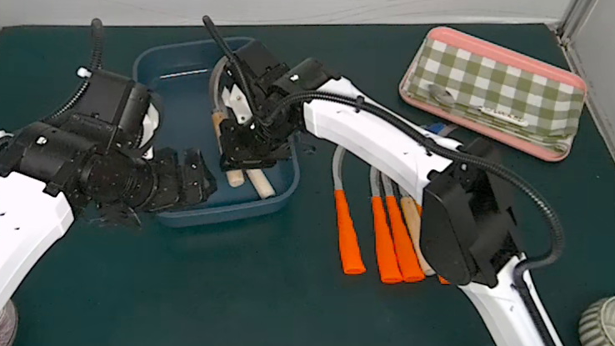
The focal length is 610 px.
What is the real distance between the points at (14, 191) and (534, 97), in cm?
94.6
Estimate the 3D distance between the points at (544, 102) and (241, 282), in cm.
64.4
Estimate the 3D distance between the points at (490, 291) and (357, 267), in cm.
31.1
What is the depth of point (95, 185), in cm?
54.4
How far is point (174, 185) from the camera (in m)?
0.68
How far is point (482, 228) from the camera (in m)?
0.61
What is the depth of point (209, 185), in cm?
75.3
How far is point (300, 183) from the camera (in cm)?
93.1
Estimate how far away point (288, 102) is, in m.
0.70
